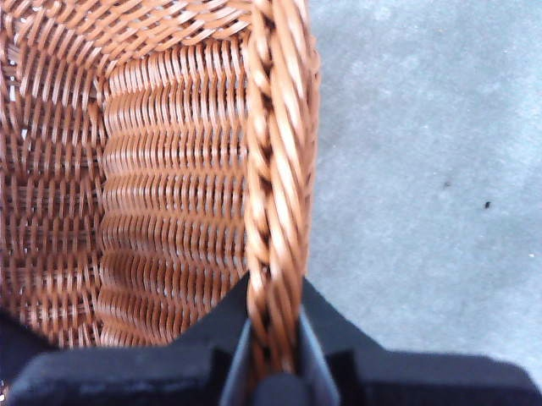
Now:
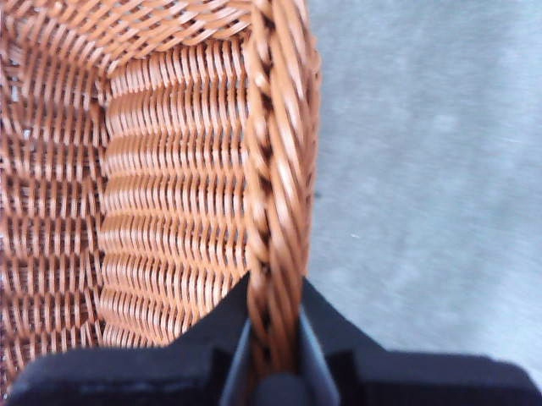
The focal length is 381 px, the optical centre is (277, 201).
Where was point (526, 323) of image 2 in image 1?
out of view
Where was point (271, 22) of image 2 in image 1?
moved
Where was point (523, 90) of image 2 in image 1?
out of view
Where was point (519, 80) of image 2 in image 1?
out of view
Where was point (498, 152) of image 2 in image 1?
out of view
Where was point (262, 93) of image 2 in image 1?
moved
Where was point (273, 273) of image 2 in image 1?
moved
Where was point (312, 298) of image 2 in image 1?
on the gripper
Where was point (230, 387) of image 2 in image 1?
on the gripper
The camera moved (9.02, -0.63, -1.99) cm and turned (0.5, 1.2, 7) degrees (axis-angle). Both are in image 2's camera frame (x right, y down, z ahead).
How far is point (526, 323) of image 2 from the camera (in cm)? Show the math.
In image 1: out of view, so can't triangulate
Estimated depth: about 19.8 cm
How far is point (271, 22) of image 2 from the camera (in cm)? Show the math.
In image 1: it moved, so can't triangulate
Estimated depth: about 8.7 cm
